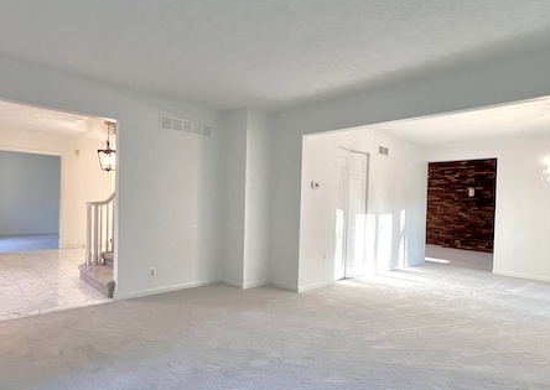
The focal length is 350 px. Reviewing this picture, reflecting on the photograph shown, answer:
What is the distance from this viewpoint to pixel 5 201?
37.4 ft

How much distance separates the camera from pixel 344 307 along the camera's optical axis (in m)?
4.34

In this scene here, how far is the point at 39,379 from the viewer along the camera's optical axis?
8.82 ft

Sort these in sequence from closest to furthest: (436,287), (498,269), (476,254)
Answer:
(436,287), (498,269), (476,254)

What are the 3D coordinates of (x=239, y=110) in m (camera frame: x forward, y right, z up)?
(5.41, -0.49, 1.24)

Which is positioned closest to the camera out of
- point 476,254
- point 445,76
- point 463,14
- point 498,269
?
point 463,14

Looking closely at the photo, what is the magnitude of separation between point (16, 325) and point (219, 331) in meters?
2.06

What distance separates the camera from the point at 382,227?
6.77m

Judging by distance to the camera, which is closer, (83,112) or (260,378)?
(260,378)

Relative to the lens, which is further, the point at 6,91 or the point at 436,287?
the point at 436,287

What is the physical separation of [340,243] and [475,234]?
268 inches

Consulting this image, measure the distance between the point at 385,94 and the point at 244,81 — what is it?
1.61 metres

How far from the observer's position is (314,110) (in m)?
4.90

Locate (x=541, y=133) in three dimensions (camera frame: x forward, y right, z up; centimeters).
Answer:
(595, 490, 114)

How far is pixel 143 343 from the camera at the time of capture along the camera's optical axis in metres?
3.29

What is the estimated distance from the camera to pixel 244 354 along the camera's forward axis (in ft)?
9.88

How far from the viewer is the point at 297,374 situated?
104 inches

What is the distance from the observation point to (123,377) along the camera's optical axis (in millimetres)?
2683

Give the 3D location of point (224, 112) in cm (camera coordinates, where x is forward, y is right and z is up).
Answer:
(562, -74, 127)

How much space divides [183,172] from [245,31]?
2763 millimetres

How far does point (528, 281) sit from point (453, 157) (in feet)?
9.66

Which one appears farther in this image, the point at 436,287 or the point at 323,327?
the point at 436,287

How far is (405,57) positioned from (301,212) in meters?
2.62
